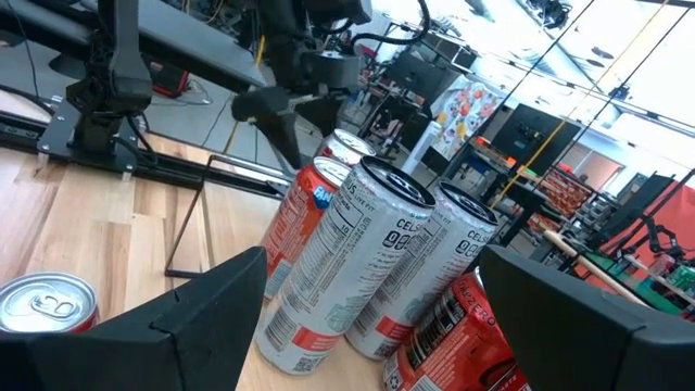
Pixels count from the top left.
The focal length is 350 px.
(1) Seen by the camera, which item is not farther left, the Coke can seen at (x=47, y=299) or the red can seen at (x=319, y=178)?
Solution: The red can.
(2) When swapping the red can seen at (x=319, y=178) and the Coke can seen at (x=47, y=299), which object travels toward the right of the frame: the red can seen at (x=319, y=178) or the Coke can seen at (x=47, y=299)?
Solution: The Coke can.
